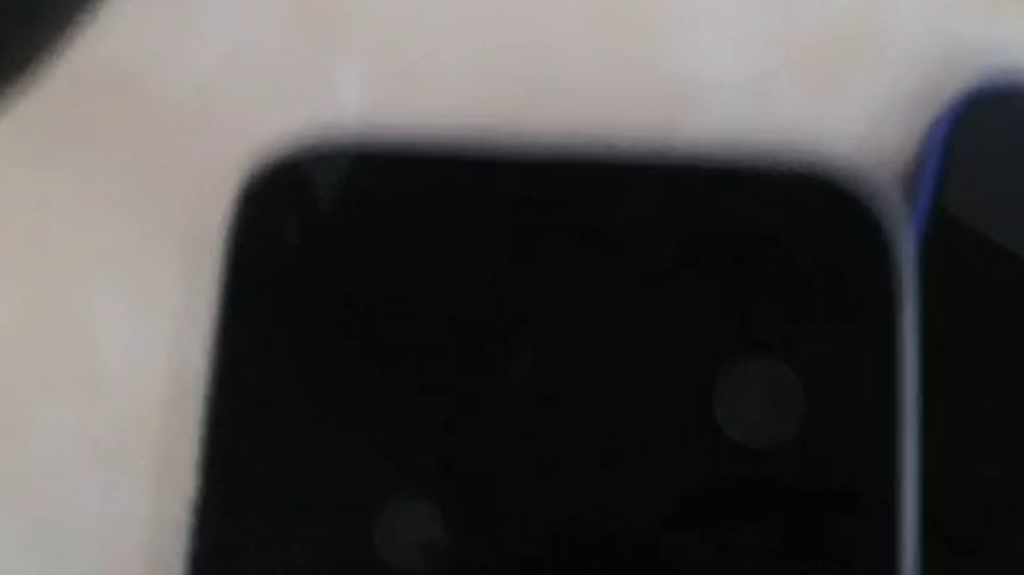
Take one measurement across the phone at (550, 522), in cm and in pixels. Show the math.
True size ≈ 7.3 cm
Endpoints: (198, 510), (899, 535)
Size in the image = √((899 − 198)² + (535 − 510)²) = 701 px
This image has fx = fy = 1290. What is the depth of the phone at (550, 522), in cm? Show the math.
Depth = focal length × true size / size in the image = 1290 × 7.3 / 701 = 13.4 cm
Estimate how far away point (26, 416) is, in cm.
13.8
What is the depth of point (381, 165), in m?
0.141
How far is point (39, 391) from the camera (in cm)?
13.8
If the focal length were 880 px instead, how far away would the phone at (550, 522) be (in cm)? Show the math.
Depth = focal length × true size / size in the image = 880 × 7.3 / 701 = 9.2 cm
